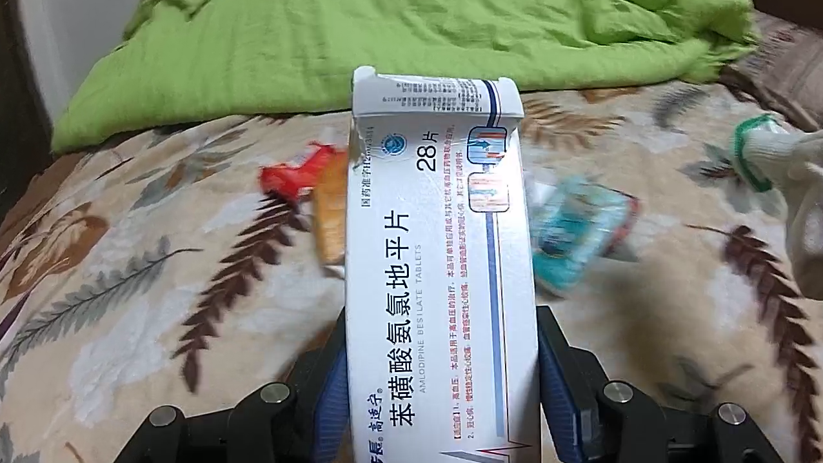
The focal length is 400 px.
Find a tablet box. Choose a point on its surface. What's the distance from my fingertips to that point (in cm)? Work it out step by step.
Where the fingertips would meet: pixel (447, 317), depth ≈ 13.1 cm
Tablet box: pixel (444, 287), depth ≈ 10.0 cm
Ahead = object depth − fingertip depth = 10.0 − 13.1 = -3.1 cm
Right of the fingertips ≈ -0.1 cm
Down from the fingertips ≈ -1.6 cm
Total distance = √(ahead² + right² + down²) = √((-3.1)² + (-0.1)² + (-1.6)²) = 3.5 cm
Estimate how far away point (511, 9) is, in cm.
56.8
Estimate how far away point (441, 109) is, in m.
0.10
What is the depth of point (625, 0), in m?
0.58
